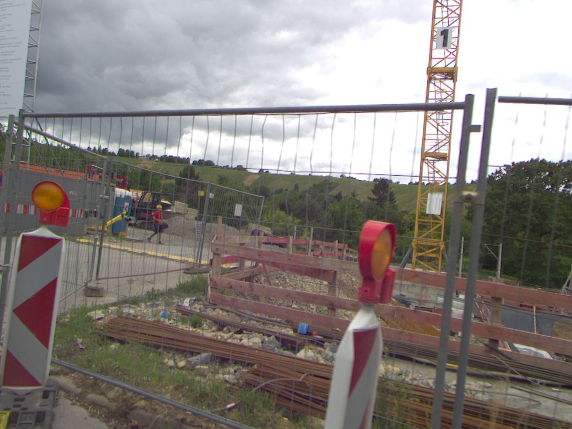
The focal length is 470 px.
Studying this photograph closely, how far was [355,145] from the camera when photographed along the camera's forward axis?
2.37 metres

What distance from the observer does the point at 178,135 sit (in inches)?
113

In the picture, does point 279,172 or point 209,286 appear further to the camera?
point 209,286

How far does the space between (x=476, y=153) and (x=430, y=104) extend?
0.30 m

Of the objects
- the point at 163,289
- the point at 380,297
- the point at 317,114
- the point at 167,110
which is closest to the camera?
the point at 317,114

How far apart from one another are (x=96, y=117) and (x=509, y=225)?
2.73 m

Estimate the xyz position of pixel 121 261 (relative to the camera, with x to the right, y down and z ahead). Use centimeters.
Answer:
(-381, 105, 1089)

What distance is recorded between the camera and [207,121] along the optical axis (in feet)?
9.11

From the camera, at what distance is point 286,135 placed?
252cm

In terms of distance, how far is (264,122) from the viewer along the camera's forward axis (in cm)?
263

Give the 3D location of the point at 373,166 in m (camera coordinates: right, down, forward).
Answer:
(0.44, -0.23, 2.38)

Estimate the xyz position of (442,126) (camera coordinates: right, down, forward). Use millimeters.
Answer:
(723, -389, 2186)

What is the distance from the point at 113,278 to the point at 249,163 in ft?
18.3

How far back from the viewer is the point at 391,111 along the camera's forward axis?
7.54 ft

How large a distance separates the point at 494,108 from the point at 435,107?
10.0 inches

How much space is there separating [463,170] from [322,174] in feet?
2.32

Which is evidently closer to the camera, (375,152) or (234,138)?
(375,152)

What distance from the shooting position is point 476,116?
2072 millimetres

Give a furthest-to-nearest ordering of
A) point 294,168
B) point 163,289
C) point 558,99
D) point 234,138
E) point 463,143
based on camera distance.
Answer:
point 163,289 > point 234,138 > point 294,168 > point 463,143 > point 558,99

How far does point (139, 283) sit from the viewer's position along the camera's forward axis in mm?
8301

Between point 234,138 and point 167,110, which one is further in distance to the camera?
point 167,110

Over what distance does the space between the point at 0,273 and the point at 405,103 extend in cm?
760

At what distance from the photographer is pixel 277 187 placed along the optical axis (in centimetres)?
262
